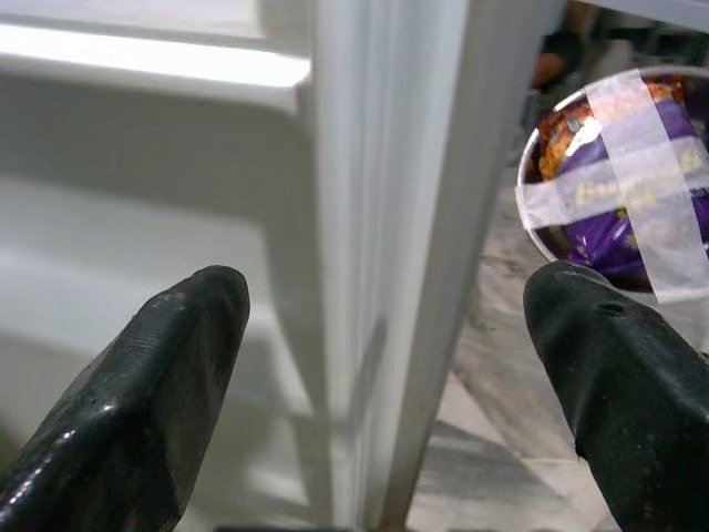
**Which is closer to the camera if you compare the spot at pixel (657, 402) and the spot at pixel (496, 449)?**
the spot at pixel (657, 402)

